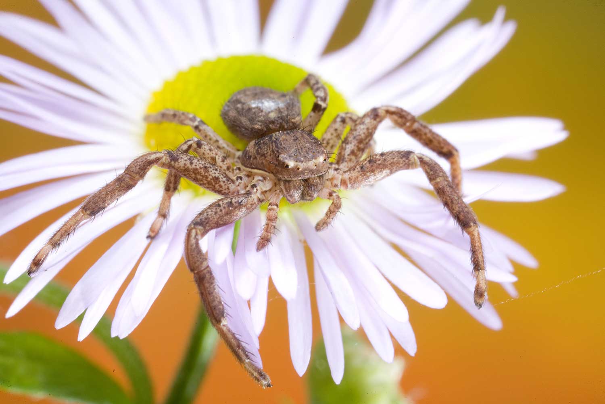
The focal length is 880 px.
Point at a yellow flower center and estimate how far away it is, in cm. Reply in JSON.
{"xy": [216, 92], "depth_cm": 3.3}
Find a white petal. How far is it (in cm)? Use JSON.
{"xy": [482, 139], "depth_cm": 3.5}
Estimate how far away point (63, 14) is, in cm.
3.3
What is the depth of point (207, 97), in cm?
3.3
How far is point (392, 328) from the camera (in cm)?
2.7
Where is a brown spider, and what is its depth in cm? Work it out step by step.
Location: (278, 176)
Edges: (35, 256), (456, 154)
Apparent size = √((456 - 35)² + (256 - 154)²) = 433 px
Actual size ≈ 1.5 cm
Distance from the camera = focal length · actual size / apparent size = 880 · 1.5 / 433 = 3.0 cm
